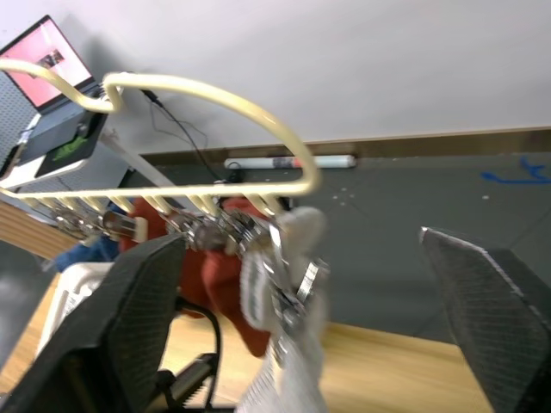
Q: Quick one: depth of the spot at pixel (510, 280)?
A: Approximately 6.8 centimeters
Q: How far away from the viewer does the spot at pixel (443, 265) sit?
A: Approximately 9.3 centimeters
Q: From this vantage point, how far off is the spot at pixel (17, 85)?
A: Approximately 120.9 centimeters
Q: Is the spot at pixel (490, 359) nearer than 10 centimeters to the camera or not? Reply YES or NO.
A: YES
